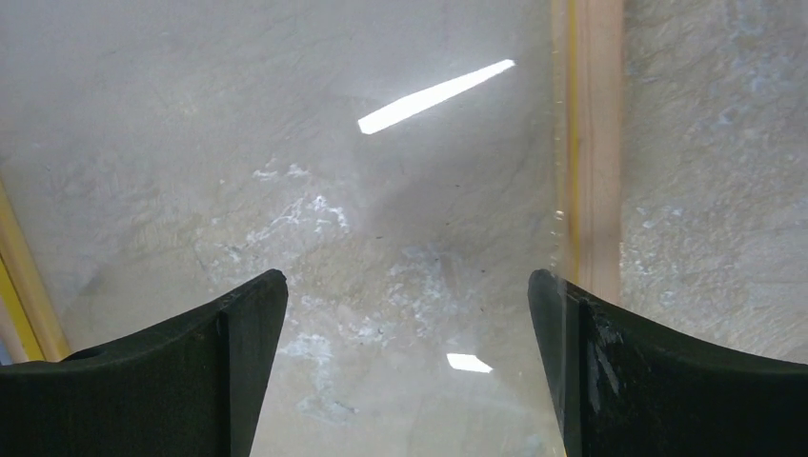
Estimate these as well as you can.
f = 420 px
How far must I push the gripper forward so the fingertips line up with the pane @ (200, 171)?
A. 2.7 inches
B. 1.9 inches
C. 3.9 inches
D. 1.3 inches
A.
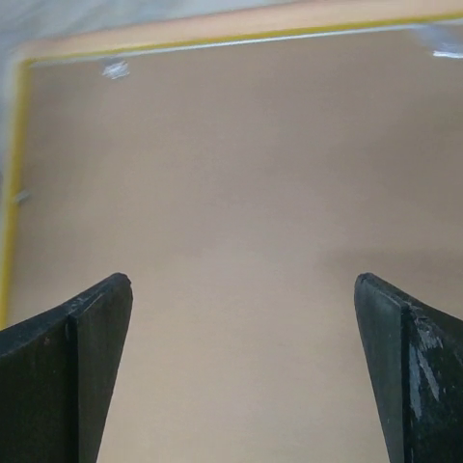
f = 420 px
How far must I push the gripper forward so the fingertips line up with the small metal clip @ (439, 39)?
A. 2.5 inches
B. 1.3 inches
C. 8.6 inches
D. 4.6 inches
D.
